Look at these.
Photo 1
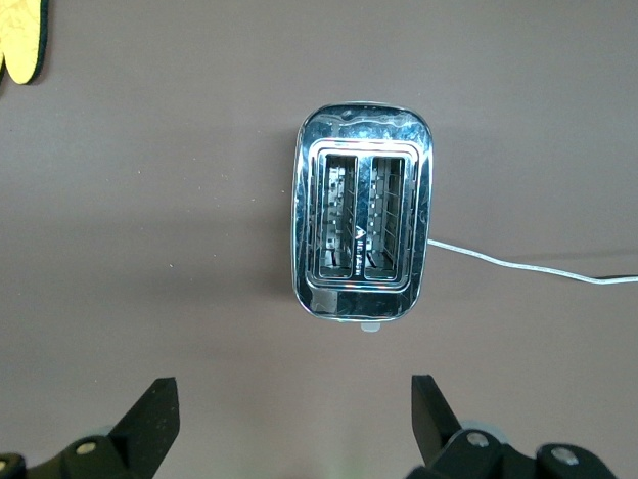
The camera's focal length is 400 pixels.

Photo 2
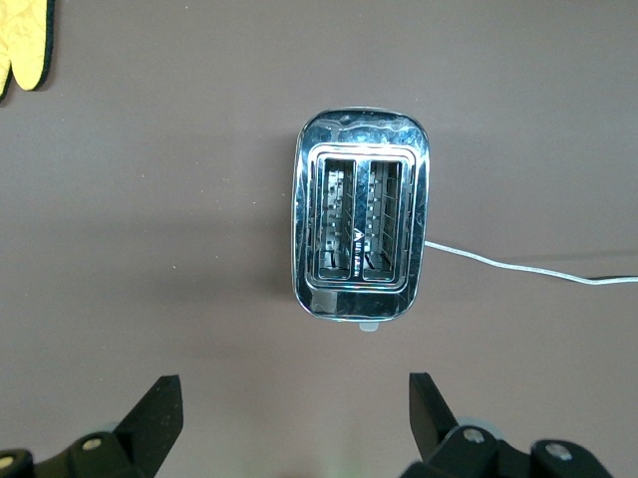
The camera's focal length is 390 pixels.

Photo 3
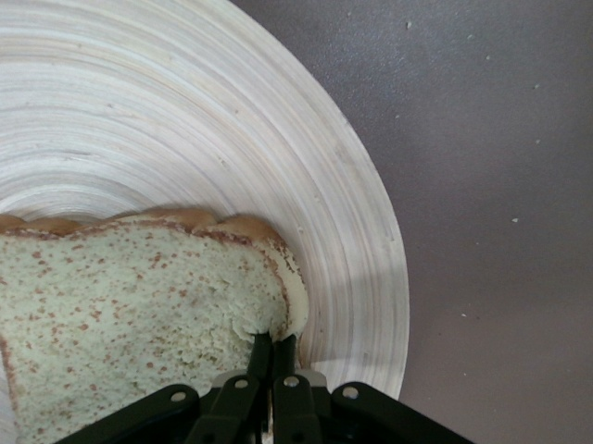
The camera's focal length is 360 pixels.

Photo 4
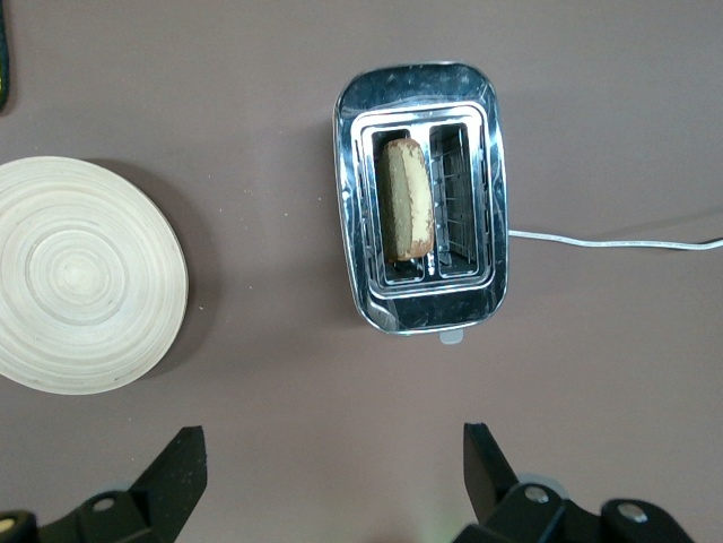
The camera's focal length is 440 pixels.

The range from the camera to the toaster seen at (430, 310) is 16.3 inches.
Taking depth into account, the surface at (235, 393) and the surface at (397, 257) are 13.7 inches apart.
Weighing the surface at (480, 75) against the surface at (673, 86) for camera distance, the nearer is the surface at (480, 75).
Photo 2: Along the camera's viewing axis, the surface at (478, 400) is 26.6 inches out.
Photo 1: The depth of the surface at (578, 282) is 25.0 inches.
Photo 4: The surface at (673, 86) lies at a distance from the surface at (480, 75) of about 14.1 inches.
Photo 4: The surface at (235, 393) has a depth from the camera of 24.1 inches.
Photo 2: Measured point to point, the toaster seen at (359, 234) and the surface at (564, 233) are 15.6 inches apart.
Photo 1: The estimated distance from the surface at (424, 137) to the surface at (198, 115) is 13.8 inches.
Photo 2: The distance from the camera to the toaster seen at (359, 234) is 17.5 inches.
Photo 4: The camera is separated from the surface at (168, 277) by 21.6 inches.
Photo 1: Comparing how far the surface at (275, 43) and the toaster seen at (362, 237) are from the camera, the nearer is the toaster seen at (362, 237).
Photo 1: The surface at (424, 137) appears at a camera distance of 16.8 inches.
